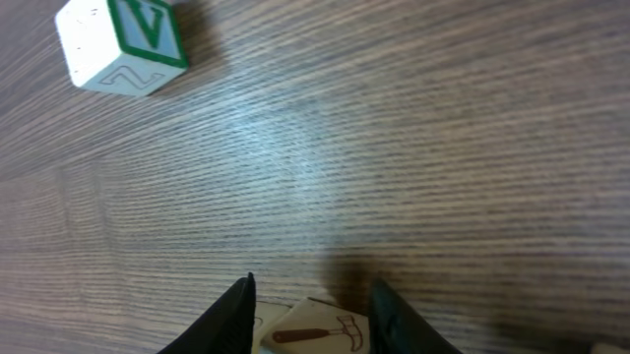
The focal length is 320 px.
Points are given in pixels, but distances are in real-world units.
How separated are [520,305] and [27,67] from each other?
270 mm

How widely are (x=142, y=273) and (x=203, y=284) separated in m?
0.042

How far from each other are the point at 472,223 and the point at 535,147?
0.026 metres

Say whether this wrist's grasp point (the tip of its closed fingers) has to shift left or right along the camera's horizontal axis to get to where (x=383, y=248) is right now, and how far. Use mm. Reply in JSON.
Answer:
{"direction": "right", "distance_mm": 23}

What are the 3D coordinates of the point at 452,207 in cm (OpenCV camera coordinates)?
(4.1, 0.9, 9.3)

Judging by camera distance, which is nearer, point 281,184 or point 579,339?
point 579,339

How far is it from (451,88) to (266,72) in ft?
0.208

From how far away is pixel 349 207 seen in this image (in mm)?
107

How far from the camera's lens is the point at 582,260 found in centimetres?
8.1

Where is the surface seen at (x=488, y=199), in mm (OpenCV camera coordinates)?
(49, 6, 89)

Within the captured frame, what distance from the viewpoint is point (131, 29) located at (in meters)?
0.112

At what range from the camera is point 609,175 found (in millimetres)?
76

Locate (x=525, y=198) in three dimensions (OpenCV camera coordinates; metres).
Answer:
(0.057, 0.006, 0.085)

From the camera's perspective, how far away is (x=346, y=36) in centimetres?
10.2

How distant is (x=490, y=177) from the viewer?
0.088 meters

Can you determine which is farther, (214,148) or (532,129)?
(214,148)

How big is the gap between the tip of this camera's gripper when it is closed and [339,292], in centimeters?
2.1

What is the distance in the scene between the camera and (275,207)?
12.1 cm

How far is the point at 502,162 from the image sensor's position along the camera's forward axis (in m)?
0.086

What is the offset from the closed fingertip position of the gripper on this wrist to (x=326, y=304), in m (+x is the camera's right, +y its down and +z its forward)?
(0.005, 0.011, 0.020)

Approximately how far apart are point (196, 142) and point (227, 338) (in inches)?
3.53

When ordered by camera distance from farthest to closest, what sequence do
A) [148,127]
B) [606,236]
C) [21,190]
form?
[21,190] → [148,127] → [606,236]

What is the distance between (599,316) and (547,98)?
57 mm

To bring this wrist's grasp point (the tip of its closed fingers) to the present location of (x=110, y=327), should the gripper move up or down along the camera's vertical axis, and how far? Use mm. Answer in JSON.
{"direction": "down", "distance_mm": 51}

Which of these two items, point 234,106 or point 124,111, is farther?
point 124,111

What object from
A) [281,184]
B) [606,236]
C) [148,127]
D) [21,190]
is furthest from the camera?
[21,190]

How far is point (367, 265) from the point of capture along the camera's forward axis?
106 mm
